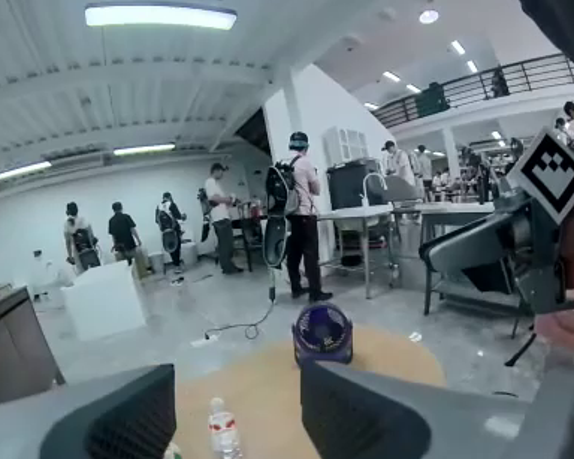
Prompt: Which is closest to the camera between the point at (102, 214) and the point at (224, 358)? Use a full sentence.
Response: Of the two, the point at (102, 214) and the point at (224, 358), the one nearest the camera is the point at (224, 358).

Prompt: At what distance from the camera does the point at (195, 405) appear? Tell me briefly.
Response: The point at (195, 405) is at a depth of 1.4 feet.

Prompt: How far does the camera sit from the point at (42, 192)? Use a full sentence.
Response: Seen from the camera, the point at (42, 192) lies at a depth of 9.9 feet.

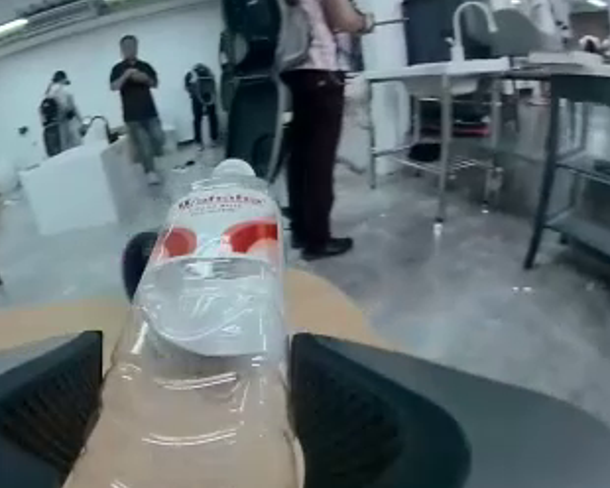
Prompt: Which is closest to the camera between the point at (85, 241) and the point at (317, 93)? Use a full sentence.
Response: Of the two, the point at (85, 241) and the point at (317, 93), the one nearest the camera is the point at (317, 93).

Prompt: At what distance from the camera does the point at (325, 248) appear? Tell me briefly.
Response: The point at (325, 248) is at a depth of 4.6 feet.

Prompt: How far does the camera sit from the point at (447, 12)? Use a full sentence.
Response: Seen from the camera, the point at (447, 12) lies at a depth of 5.3 feet.

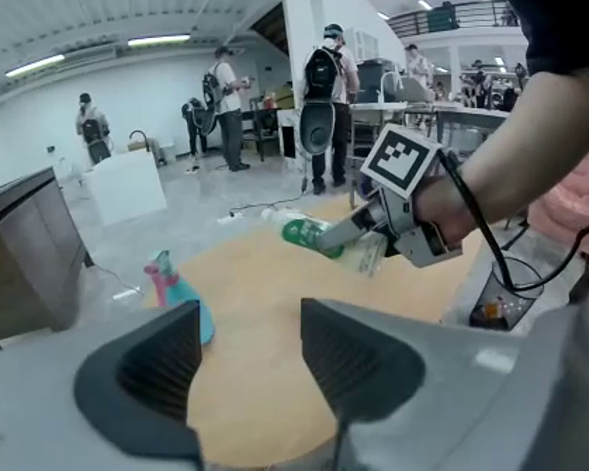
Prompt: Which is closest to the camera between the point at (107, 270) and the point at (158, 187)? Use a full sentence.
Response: Of the two, the point at (107, 270) and the point at (158, 187), the one nearest the camera is the point at (107, 270).

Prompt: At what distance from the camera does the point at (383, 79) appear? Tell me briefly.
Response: The point at (383, 79) is at a depth of 6.0 feet.

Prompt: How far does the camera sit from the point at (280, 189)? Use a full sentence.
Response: Seen from the camera, the point at (280, 189) lies at a depth of 7.1 feet.

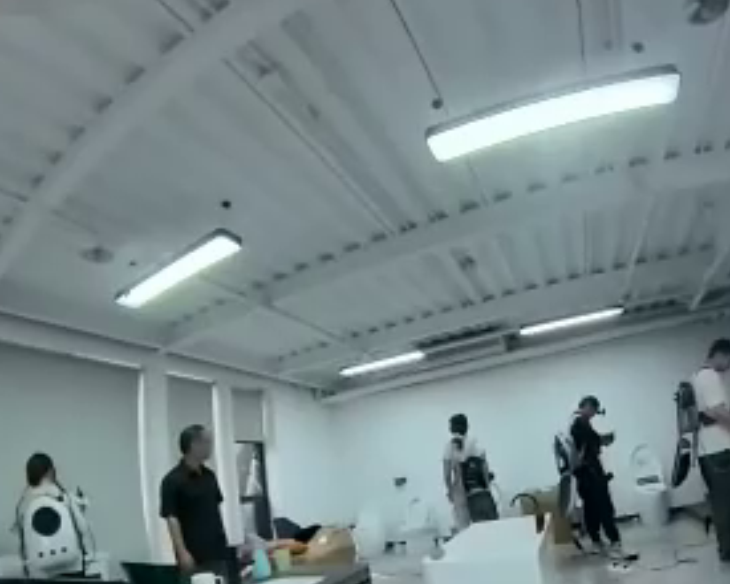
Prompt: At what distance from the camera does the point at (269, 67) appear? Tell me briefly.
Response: The point at (269, 67) is at a depth of 6.0 feet.

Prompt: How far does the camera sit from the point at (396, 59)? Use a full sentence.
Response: Seen from the camera, the point at (396, 59) lies at a depth of 6.0 feet.

